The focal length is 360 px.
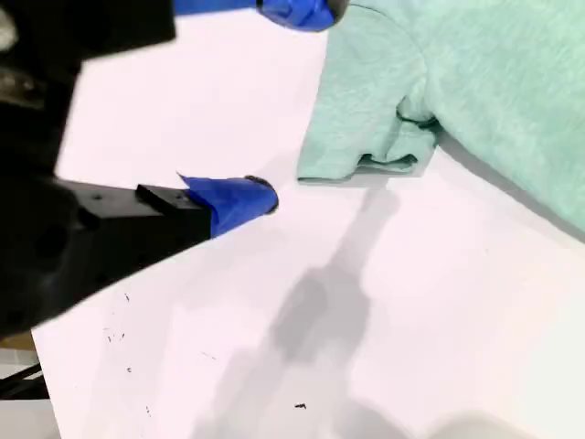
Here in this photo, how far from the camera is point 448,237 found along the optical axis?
0.405 feet

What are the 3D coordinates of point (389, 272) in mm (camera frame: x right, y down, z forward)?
(35, 18, 133)

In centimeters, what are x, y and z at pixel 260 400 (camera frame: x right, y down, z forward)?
(-1.5, 7.6, 15.4)

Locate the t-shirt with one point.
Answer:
(366, 137)

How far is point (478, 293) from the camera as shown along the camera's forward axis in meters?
0.11

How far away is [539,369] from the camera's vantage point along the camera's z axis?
0.10 metres

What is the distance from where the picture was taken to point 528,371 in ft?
0.33

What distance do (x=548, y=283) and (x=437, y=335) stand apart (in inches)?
1.40

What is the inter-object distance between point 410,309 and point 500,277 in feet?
0.10

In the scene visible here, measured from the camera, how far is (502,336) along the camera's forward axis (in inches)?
4.13

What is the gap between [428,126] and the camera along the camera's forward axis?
5.46 inches

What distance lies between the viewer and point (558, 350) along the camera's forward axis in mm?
96

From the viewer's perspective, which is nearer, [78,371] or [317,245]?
[317,245]

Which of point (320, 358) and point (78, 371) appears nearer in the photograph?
point (320, 358)

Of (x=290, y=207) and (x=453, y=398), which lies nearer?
(x=453, y=398)

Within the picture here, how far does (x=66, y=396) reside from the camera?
0.24 meters

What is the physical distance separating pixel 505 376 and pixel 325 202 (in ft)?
0.30

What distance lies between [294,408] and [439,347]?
0.210 feet
